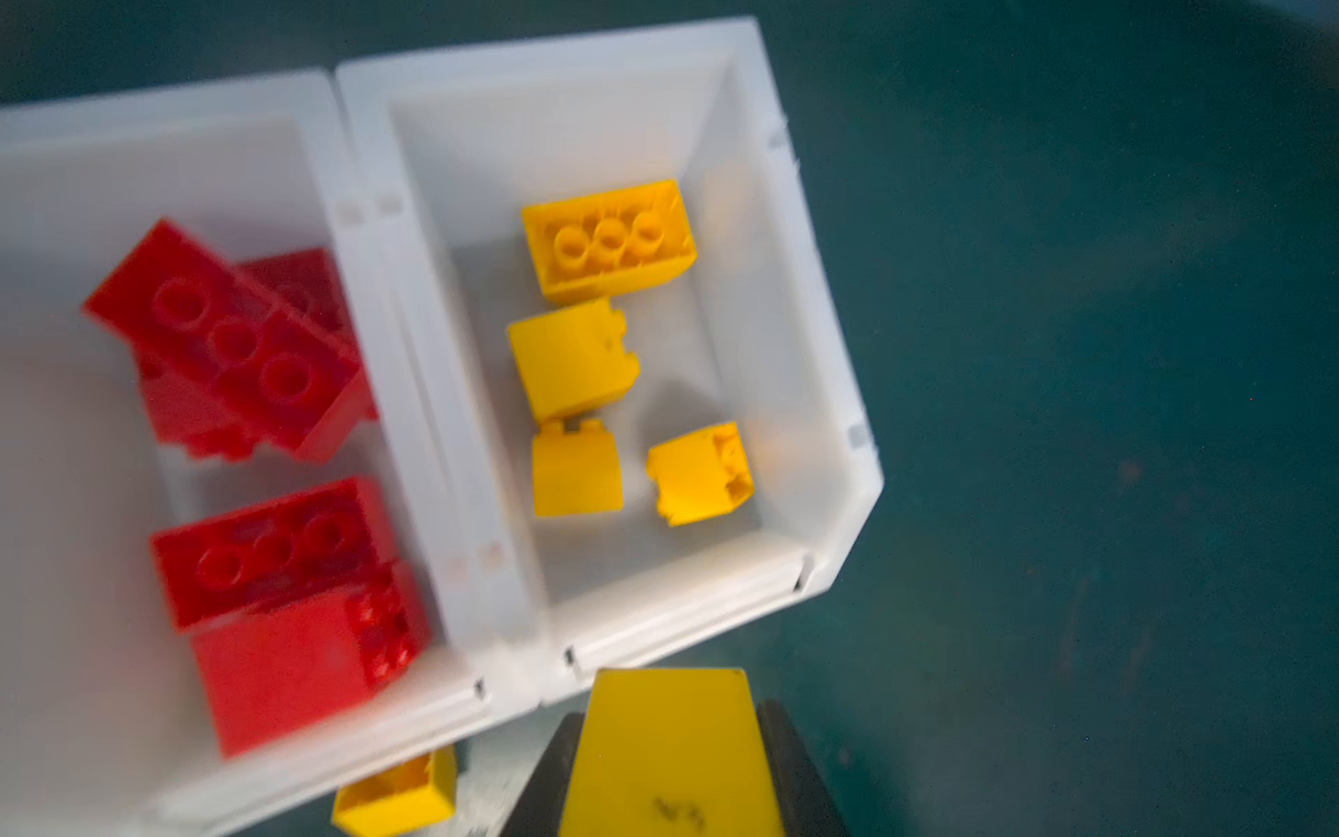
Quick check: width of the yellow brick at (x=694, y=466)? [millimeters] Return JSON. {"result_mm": 38}
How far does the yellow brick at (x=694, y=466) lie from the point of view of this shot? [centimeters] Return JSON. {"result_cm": 18.8}
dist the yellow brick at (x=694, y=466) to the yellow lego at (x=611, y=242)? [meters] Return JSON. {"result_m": 0.089}
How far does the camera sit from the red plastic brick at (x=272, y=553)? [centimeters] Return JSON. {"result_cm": 15.8}
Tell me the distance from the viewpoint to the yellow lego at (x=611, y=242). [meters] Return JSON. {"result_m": 0.184}
